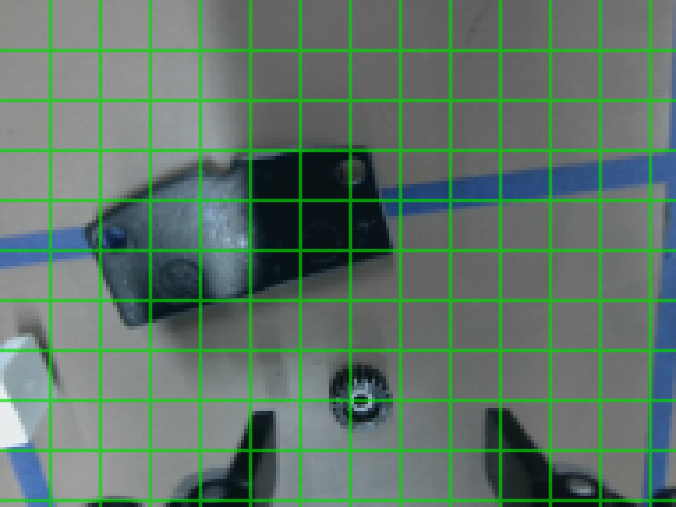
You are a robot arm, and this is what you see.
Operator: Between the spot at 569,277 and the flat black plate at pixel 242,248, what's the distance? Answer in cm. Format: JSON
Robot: {"result_cm": 12.4}
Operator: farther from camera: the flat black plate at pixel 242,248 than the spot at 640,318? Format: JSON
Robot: {"result": false}
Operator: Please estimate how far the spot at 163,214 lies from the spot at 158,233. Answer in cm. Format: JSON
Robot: {"result_cm": 0.6}
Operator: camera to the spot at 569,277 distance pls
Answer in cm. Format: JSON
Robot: {"result_cm": 18.9}
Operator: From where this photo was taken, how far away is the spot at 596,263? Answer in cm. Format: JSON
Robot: {"result_cm": 18.8}
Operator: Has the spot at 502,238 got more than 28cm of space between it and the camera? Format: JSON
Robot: {"result": false}
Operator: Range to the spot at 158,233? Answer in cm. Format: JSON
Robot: {"result_cm": 16.0}
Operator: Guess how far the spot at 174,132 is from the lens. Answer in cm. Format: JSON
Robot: {"result_cm": 16.1}
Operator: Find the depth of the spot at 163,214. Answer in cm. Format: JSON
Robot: {"result_cm": 15.9}
